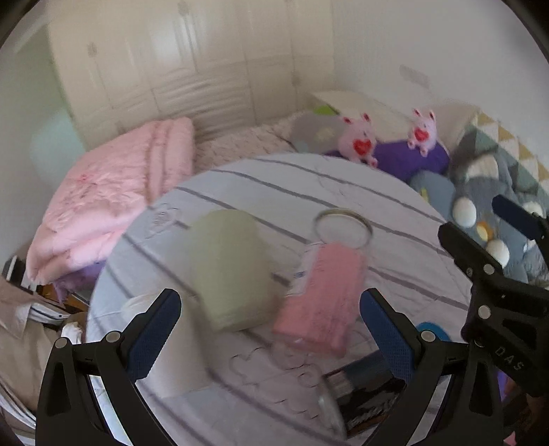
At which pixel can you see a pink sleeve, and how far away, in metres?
(319, 295), 0.155 metres

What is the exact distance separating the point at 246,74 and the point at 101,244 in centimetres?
159.6

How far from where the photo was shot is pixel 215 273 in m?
0.18

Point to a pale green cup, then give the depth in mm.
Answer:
[235, 271], 176 mm

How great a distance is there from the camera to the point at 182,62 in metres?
1.23

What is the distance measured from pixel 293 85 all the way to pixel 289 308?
1.94 metres

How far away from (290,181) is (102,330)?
0.35m

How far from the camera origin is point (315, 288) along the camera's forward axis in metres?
0.16

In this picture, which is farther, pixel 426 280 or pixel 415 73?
pixel 415 73

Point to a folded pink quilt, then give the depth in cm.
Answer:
(108, 204), 63.6 cm

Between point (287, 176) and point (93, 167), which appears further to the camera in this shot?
point (93, 167)

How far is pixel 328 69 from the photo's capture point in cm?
155.1

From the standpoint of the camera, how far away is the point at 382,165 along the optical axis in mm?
597

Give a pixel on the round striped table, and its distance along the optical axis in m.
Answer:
(361, 193), 0.305 m

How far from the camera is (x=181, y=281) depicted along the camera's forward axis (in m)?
0.24

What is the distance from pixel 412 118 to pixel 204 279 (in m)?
1.41

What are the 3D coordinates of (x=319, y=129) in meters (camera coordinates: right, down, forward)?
(0.238, -0.487, 1.042)

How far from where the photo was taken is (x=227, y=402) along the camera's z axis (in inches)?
5.76

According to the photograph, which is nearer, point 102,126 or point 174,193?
point 174,193

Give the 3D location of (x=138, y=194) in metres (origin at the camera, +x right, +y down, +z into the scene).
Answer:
(-0.487, -0.106, 0.667)

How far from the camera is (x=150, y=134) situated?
103.3 cm
